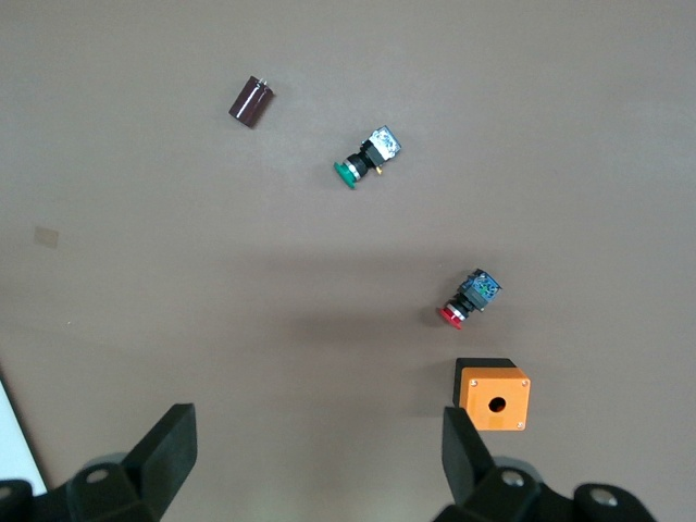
With the gripper as reference, the brown cylinder sits to the left.
The axial distance from the jaws to the brown cylinder is 34.8 cm.
